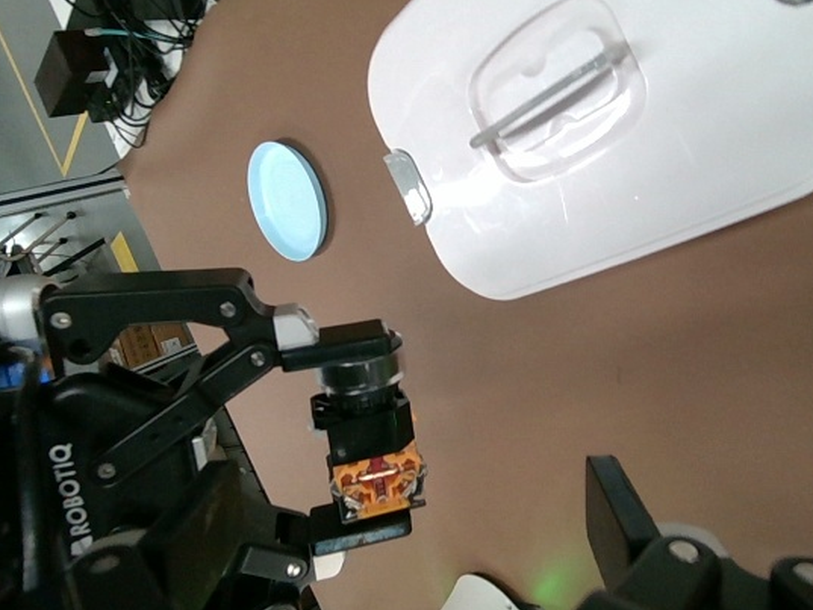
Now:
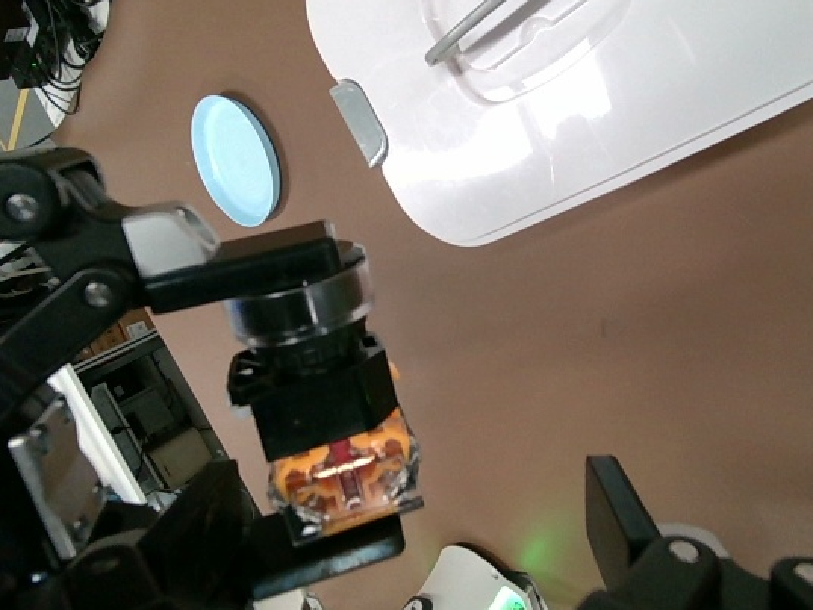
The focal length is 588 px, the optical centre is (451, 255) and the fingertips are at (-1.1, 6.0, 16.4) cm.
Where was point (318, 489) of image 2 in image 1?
[360, 487]
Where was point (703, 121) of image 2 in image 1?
[702, 212]
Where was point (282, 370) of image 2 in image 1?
[346, 410]
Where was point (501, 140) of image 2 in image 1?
[531, 212]
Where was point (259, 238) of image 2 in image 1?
[342, 328]
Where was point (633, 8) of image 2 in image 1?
[645, 116]
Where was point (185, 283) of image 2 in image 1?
[303, 355]
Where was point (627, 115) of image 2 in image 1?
[638, 201]
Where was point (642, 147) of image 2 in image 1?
[651, 229]
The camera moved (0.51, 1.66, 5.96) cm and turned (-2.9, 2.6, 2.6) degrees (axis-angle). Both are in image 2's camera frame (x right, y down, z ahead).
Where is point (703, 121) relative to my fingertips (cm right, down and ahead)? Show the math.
In image 1: (702, 212)
Lens distortion: small
Without the rotation = (702, 212) rotated by (2.9, -2.6, -2.6) degrees = (669, 172)
Shift in y = 172 - 121 = 51 px
Pixels from centre = 172 - 255 = -83 px
Depth = (focal length * move down - pixels from centre * move ahead) / shift = (588 * 1.66 - (-83) * 5.96) / 51 = (976.08 - (-494.68)) / 51 = 1470.76 / 51 = 28.8 cm
Right of the camera = (x - centre x) * depth / focal length = (703 - 451) * 28.8 / 588 = 12.3 cm
Down from the camera = (y - centre y) * depth / focal length = (121 - 255) * 28.8 / 588 = -6.6 cm
Offset = (right, down, depth) - fingertips = (12.3, -6.6, 28.8) - (-1.1, 6.0, 16.4) = (13.4, -12.6, 12.4) cm
Between the fingers? no
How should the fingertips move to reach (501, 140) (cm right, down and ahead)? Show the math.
In image 1: (531, 212)
Lens distortion: small
Without the rotation = (531, 212) rotated by (2.9, -2.6, -2.6) degrees = (502, 179)
Shift in y = 179 - 140 = 39 px
Pixels from centre = 179 - 255 = -76 px
Depth = (focal length * move down - pixels from centre * move ahead) / shift = (588 * 1.66 - (-76) * 5.96) / 39 = (976.08 - (-452.96)) / 39 = 1429.04 / 39 = 36.6 cm
Right of the camera = (x - centre x) * depth / focal length = (501 - 451) * 36.6 / 588 = 3.1 cm
Down from the camera = (y - centre y) * depth / focal length = (140 - 255) * 36.6 / 588 = -7.2 cm
Offset = (right, down, depth) - fingertips = (3.1, -7.2, 36.6) - (-1.1, 6.0, 16.4) = (4.2, -13.2, 20.2) cm
Between the fingers? no
